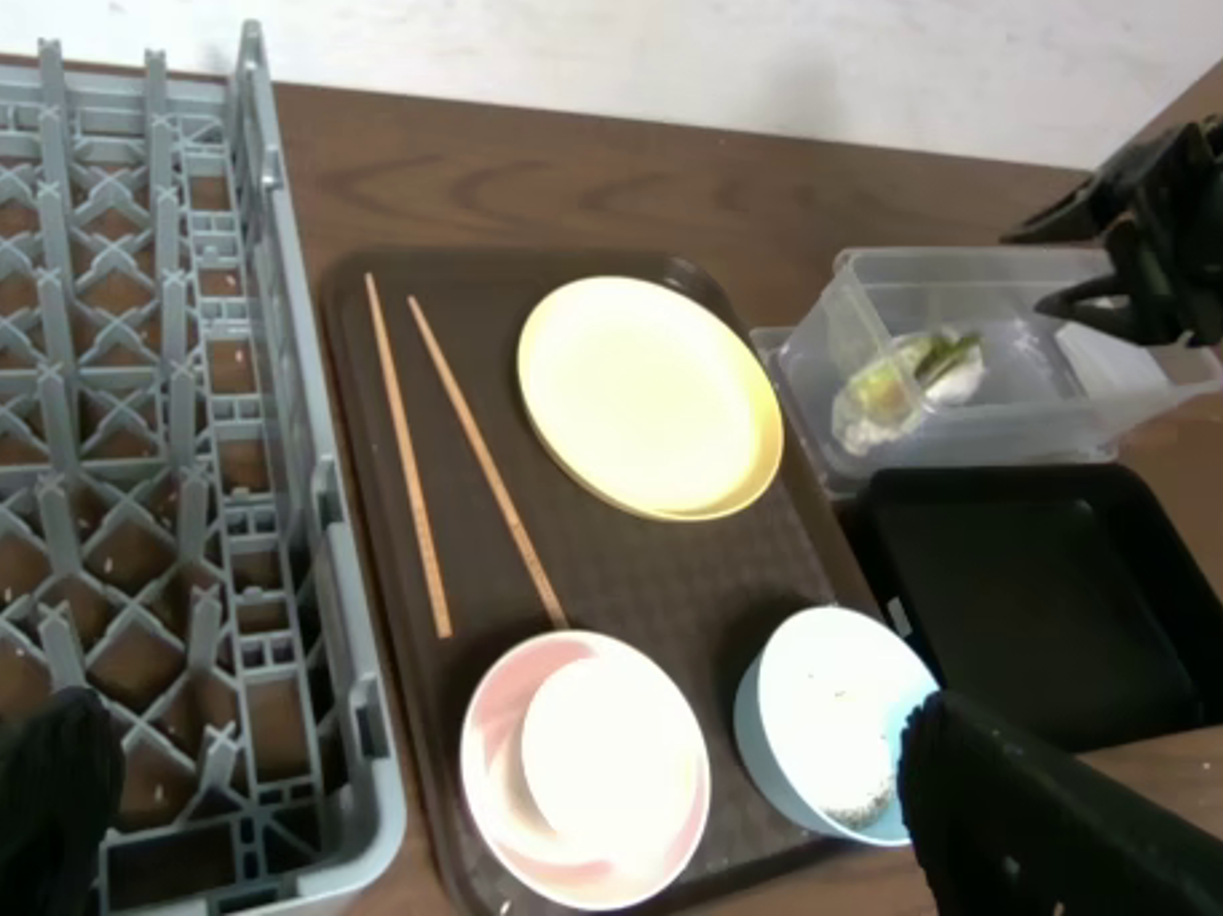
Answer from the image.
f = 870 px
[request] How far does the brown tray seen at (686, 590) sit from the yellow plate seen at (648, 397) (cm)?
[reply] Roughly 13.4 centimetres in a straight line.
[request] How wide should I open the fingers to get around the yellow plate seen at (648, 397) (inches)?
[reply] Just about 7.3 inches.
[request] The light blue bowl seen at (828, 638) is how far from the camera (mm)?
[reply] 490 millimetres.
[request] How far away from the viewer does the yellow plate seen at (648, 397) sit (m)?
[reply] Estimated at 0.577 metres.
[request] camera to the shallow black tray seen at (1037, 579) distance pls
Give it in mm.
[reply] It's roughly 605 millimetres from the lens.
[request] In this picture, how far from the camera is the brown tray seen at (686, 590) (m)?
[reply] 0.510 metres, roughly.
